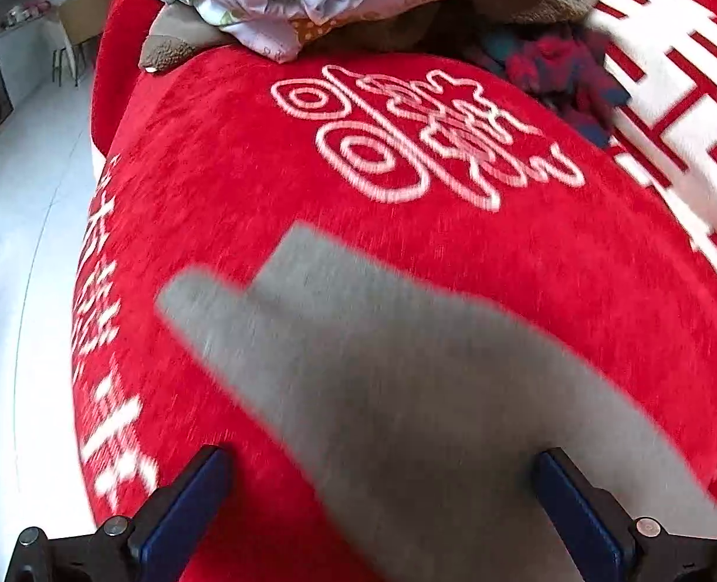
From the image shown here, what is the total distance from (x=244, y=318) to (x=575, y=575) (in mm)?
155

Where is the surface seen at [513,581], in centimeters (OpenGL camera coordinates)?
(5.0, -9.3, -8.2)

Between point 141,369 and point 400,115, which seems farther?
point 400,115

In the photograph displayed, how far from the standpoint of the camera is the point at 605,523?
0.06 m

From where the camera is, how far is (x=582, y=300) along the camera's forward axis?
0.491ft

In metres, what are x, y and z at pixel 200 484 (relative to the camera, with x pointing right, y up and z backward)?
(-0.045, -0.052, -0.083)

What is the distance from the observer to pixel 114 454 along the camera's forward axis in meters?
0.11

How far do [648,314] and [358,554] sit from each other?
0.19 meters

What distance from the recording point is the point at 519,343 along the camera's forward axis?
0.413 feet

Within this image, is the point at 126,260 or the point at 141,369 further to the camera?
the point at 126,260

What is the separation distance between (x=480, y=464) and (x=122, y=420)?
0.14 metres

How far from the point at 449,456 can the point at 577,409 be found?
5.7 centimetres

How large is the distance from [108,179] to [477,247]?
9.97 inches

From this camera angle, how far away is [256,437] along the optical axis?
108 millimetres

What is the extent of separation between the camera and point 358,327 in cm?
12.5

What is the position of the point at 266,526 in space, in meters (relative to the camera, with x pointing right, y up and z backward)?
(-0.030, -0.072, -0.093)

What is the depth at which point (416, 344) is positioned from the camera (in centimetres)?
12.2

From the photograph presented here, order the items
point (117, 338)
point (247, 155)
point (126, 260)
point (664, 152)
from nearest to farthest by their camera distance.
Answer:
point (117, 338) < point (126, 260) < point (247, 155) < point (664, 152)

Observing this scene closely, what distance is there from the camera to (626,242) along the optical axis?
0.18 meters

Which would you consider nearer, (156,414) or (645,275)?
(156,414)

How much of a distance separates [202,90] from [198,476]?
292 mm

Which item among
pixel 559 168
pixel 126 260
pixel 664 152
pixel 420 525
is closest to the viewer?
pixel 420 525

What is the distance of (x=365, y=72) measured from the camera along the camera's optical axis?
27.0 centimetres
